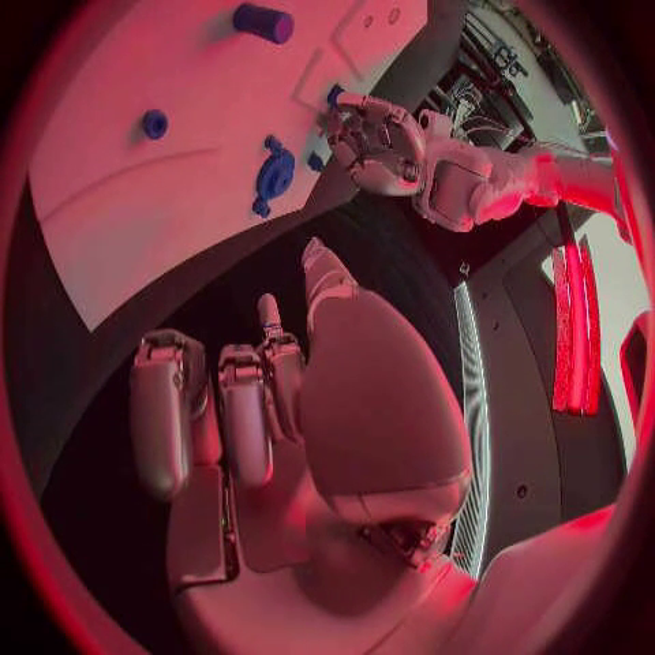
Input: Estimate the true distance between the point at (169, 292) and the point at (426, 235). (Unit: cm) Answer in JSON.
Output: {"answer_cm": 260.6}
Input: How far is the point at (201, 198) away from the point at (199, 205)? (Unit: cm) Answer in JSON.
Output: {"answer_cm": 0.7}
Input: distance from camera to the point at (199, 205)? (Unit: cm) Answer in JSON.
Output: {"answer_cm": 14.4}
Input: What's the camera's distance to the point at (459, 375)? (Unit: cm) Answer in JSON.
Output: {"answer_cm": 149.6}
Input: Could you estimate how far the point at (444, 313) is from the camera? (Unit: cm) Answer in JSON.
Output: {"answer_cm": 175.1}
